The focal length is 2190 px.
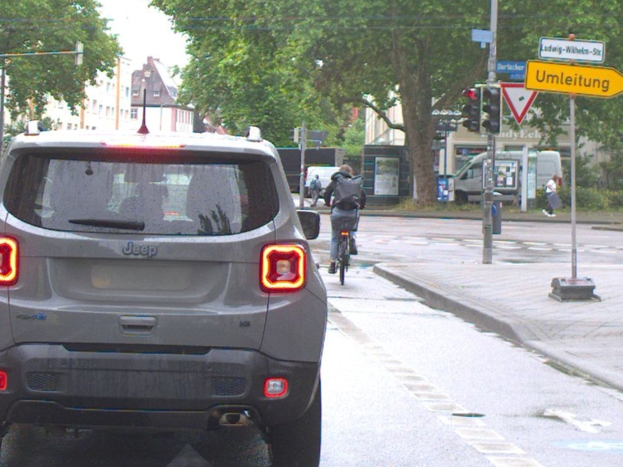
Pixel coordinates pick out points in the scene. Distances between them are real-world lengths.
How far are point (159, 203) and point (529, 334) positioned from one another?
38.3 feet

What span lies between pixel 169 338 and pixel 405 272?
2326 centimetres

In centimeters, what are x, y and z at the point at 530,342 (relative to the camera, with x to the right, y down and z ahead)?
(207, 102, 2089)

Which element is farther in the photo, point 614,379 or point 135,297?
point 614,379

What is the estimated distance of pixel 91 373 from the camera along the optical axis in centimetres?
976

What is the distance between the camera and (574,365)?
60.9 feet

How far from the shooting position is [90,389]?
32.0 feet

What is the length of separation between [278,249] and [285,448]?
1.01 meters

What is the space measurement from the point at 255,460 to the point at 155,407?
43.6 inches

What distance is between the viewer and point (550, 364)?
18.4m

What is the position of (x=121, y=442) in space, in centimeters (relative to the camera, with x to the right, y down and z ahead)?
(-88, 96, 1017)

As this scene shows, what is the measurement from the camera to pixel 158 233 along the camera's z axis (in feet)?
32.3

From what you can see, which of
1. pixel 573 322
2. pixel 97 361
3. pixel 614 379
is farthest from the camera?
pixel 573 322

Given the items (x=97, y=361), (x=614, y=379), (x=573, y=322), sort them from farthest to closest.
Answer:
(x=573, y=322)
(x=614, y=379)
(x=97, y=361)

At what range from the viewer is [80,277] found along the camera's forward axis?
9.86m

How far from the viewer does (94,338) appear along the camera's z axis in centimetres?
980

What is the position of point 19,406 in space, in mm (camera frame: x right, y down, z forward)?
(-1316, 777, 9862)

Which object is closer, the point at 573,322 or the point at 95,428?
the point at 95,428

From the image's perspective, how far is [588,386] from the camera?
16286mm

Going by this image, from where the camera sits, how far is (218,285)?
9.87m

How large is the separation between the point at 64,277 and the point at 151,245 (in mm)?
413

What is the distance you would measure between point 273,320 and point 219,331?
0.26 meters
